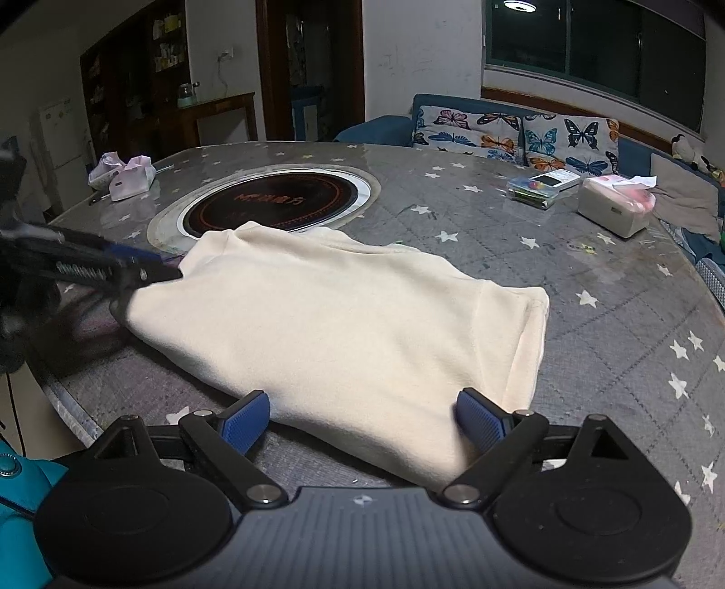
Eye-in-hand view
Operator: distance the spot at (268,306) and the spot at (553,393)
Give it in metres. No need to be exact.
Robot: About 0.2 metres.
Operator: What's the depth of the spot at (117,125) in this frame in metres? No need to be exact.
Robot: About 2.8 metres.
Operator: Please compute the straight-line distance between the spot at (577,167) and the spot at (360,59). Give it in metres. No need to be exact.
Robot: About 1.6 metres.
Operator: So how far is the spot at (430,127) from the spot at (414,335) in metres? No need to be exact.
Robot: About 1.9 metres.
